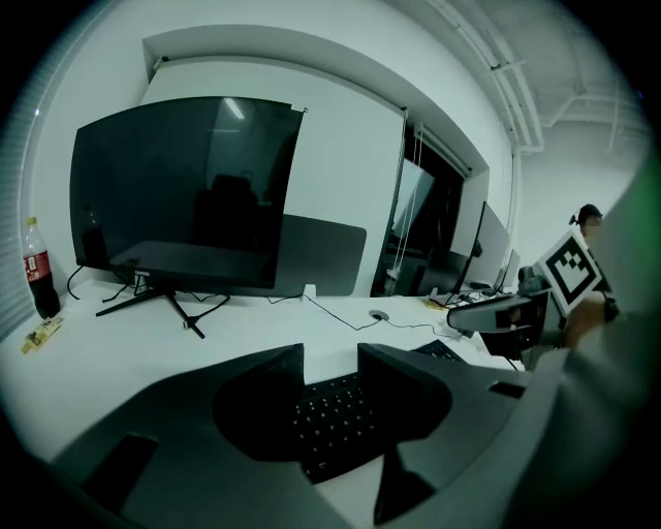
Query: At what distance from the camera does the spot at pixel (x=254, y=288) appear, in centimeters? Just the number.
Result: 42.5
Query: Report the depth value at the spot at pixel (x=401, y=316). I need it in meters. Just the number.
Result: 0.490
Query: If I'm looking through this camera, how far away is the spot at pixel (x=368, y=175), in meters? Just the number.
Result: 0.641
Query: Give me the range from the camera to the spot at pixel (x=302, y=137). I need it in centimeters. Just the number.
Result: 50.0
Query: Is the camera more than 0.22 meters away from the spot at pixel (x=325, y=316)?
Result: Yep.
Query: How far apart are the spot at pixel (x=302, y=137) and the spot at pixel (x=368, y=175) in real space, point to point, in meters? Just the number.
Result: 0.325
